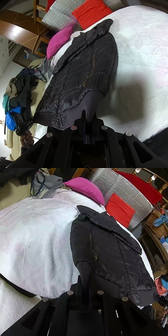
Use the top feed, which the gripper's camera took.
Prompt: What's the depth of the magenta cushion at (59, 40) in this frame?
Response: ~662 mm

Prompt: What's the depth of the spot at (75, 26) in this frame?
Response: ~871 mm

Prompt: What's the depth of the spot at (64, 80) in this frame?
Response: ~352 mm

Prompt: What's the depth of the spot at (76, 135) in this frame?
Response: ~69 mm

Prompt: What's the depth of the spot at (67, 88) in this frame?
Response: ~286 mm

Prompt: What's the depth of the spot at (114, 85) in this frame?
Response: ~183 mm

